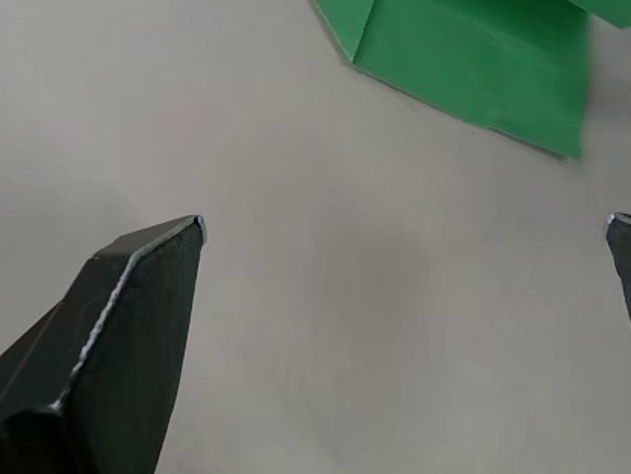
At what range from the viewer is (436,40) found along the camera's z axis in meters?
0.18

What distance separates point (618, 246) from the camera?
0.317 ft

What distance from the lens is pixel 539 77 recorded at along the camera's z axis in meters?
0.19

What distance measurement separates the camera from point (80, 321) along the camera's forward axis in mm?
67

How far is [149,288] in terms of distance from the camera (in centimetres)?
7.7

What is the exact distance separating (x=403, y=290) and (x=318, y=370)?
1.24 inches

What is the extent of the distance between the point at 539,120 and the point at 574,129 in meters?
0.01

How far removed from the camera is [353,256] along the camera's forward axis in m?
0.16

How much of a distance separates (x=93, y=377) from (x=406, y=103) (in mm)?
140

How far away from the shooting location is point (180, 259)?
0.09m

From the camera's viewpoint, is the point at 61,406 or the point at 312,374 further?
the point at 312,374

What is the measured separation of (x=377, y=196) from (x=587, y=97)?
9.4 cm

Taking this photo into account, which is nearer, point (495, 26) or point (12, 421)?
point (12, 421)

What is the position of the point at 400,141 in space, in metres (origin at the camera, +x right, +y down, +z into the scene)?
(0.026, -0.029, 0.176)

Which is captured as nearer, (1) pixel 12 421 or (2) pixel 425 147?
(1) pixel 12 421

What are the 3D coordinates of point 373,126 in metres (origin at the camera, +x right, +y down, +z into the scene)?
(0.017, -0.033, 0.176)

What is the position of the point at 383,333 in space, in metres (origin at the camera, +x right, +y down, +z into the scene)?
(0.018, 0.025, 0.154)

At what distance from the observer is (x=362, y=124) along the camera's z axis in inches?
6.89

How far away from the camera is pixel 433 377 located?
0.15m

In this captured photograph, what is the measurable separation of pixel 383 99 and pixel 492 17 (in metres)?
0.05
